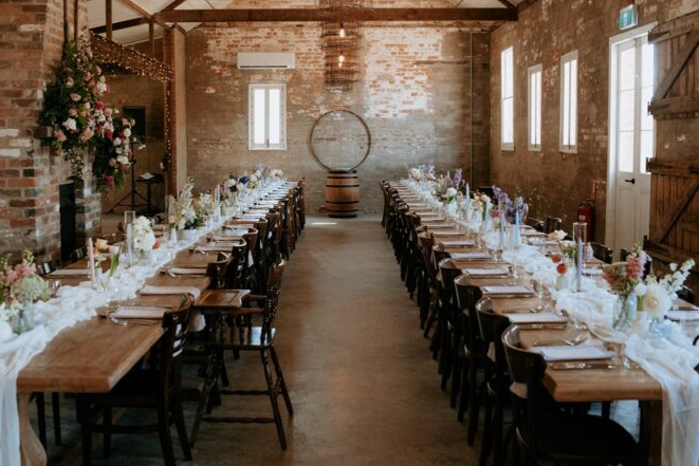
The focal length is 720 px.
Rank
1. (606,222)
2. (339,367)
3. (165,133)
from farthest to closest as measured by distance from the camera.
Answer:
(165,133) > (606,222) > (339,367)

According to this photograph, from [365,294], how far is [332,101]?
854 cm

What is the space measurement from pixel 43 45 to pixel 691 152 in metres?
5.91

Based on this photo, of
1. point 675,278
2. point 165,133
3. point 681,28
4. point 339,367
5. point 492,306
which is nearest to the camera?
point 675,278

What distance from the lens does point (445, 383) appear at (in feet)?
15.8

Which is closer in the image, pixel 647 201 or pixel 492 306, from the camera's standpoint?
pixel 492 306

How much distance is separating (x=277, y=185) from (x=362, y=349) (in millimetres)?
7118

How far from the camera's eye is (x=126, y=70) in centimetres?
1380

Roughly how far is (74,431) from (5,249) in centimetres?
264

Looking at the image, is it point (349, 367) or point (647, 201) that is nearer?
point (349, 367)

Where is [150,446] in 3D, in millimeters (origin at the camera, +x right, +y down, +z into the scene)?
(-1057, 1131, 3867)

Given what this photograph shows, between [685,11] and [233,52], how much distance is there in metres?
10.4

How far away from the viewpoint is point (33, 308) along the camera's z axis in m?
3.25

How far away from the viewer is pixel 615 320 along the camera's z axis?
317 centimetres

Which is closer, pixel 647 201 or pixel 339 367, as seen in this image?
pixel 339 367

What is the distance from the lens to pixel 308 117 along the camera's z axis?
50.7ft

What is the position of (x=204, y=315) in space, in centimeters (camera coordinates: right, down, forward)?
(-88, 49, 435)

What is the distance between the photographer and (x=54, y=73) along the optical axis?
6.23m

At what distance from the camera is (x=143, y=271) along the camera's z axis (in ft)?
15.1

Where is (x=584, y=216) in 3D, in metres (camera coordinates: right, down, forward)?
(3.01, -0.22, 9.32)

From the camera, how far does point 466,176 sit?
15.7 m

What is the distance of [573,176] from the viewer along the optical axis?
10224 mm

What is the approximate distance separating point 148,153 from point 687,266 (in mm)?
14451
